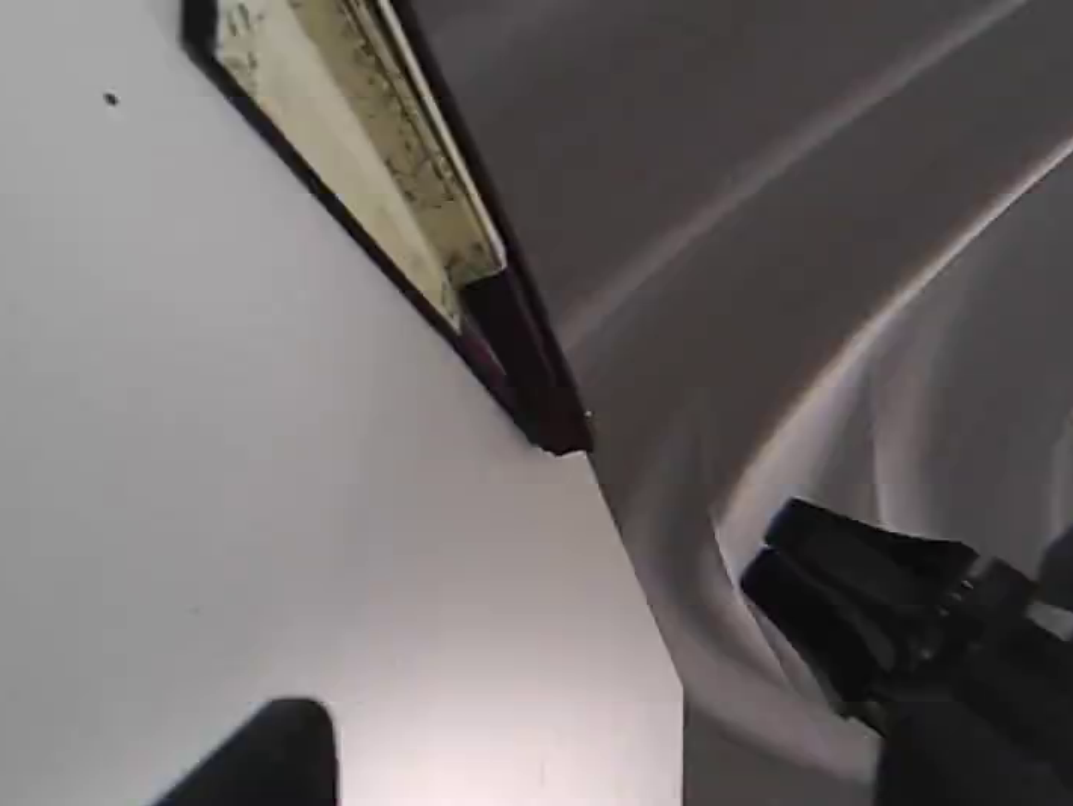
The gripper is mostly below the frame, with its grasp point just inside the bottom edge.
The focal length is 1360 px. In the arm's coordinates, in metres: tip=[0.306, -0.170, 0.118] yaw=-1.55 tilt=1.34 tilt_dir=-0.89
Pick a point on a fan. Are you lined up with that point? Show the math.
Fan: at (369, 167)
Where the gripper would land if lowered straight down: left of the picture
Error right in the picture ≈ 0.272 m
Error up in the picture ≈ 0.234 m
Picture right, in the arm's axes = (cos(yaw), sin(yaw)) = (cos(-1.55), sin(-1.55)) = (0.021, -1.000)
Picture up, in the arm's axes = (-sin(yaw), cos(yaw)) = (1.000, 0.021)
Move = error right × picture right + error up × picture up = 0.272 × (0.021, -1.000) + 0.234 × (1.000, 0.021) = (0.240, -0.267) m
Target = tip + move = (0.306, -0.170) + (0.240, -0.267) = (0.546, -0.437) m
Distance to move = √(0.240² + (-0.267)²) = 0.359 m
Lined up (within 0.02 m)? 0.359 ≥ 0.02, so no
